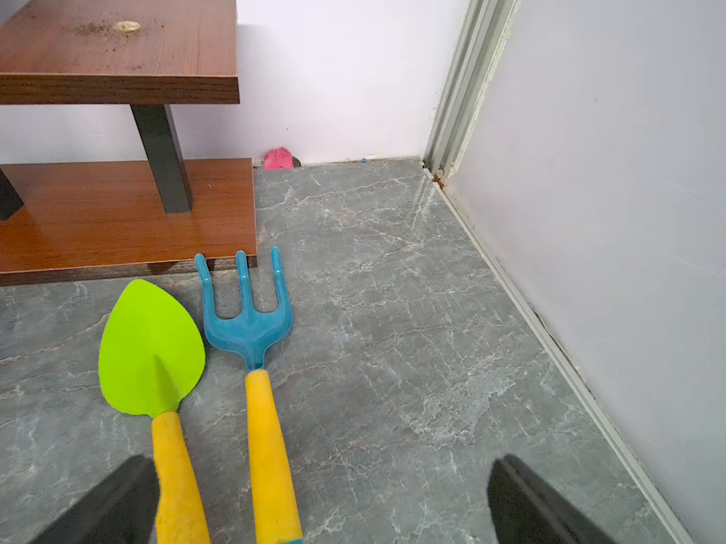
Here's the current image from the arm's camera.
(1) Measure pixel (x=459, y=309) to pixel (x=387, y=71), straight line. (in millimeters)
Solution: 276mm or so.
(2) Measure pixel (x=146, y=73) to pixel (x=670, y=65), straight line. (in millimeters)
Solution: 360mm or so.
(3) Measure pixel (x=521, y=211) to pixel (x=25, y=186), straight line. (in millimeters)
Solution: 515mm or so.
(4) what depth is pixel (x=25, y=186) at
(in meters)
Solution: Somewhere near 0.319m.
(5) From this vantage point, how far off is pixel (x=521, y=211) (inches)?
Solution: The camera is 15.7in from pixel (x=521, y=211).
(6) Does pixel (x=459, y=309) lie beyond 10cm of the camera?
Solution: yes
